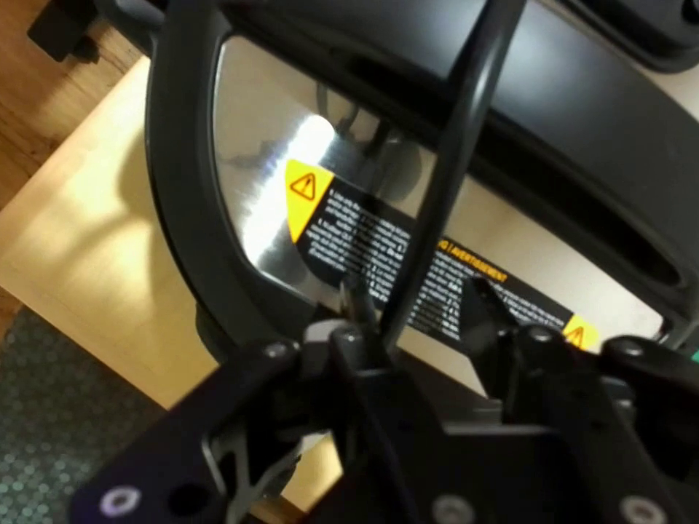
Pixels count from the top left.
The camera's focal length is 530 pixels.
From this vantage point, how far off is the spot at pixel (617, 70)? ~14.5 cm.
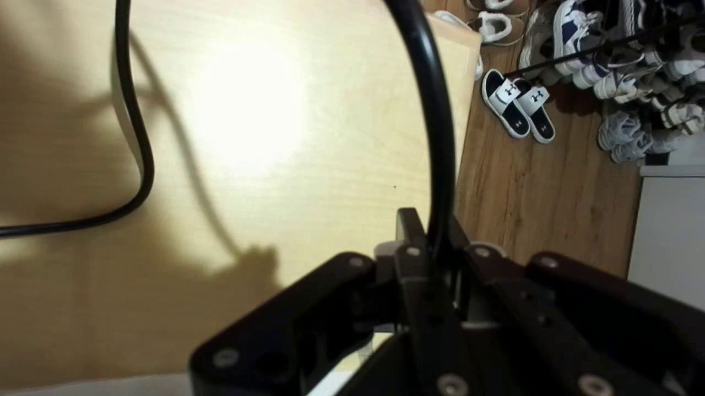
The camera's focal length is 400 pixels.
From this vantage point, how far off is the spot at pixel (547, 64)? ~133.6 cm.
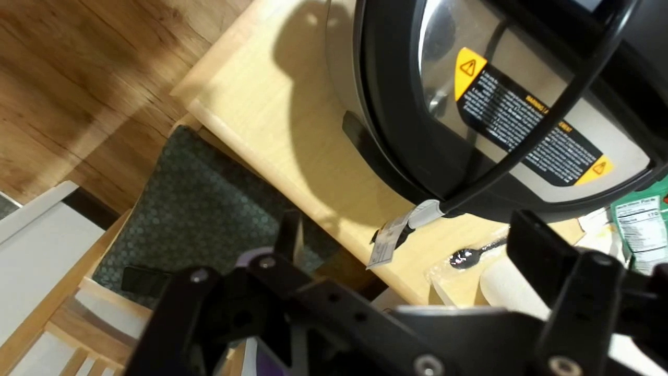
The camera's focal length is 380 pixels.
From this vantage point, how far off is the wrapped black spoon located at (465, 257)? ~58.5 cm.
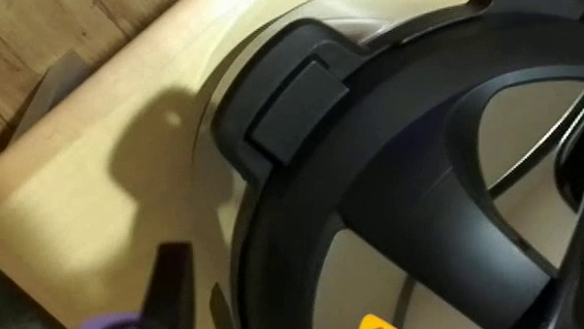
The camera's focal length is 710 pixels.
From this vantage point, how far off is the spot at pixel (112, 50)? ~119.0 cm.
